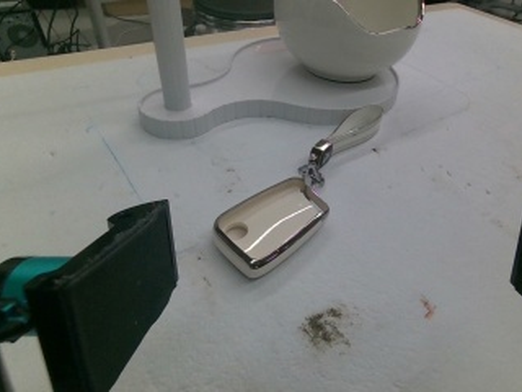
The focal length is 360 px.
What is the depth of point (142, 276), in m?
0.077
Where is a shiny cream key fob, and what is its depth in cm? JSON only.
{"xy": [266, 226], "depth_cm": 19.9}
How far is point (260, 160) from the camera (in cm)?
26.0
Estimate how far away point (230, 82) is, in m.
0.315
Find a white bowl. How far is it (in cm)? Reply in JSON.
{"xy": [348, 36], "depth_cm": 28.4}
